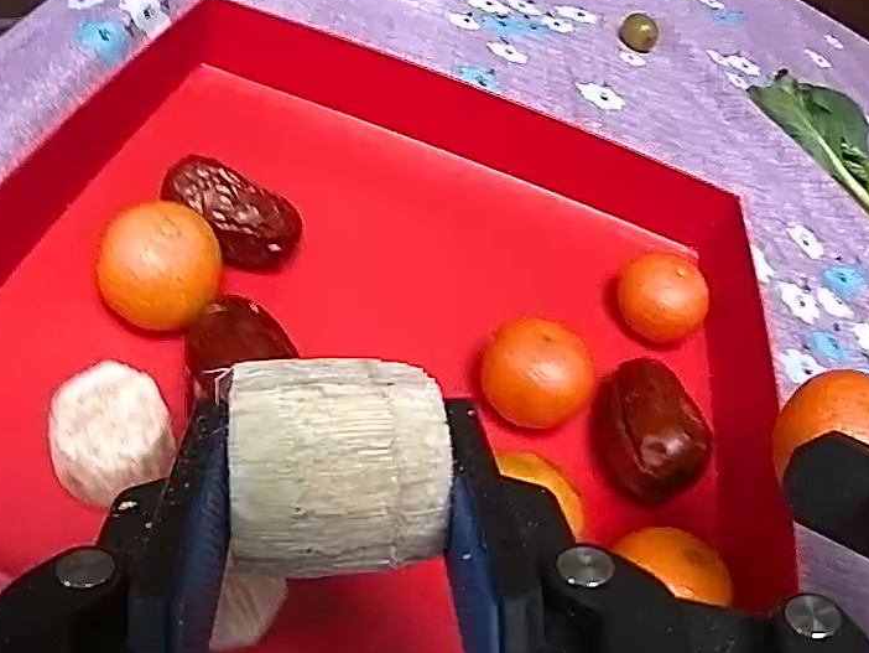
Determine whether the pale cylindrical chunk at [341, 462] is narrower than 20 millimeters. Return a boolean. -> False
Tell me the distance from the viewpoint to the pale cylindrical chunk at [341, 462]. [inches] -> Approximately 4 inches
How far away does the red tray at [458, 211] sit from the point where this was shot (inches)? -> Approximately 11 inches
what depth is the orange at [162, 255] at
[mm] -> Approximately 193 millimeters
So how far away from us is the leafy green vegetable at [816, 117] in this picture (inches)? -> Approximately 16 inches
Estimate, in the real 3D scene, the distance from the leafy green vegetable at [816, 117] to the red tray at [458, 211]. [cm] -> Approximately 30 centimeters
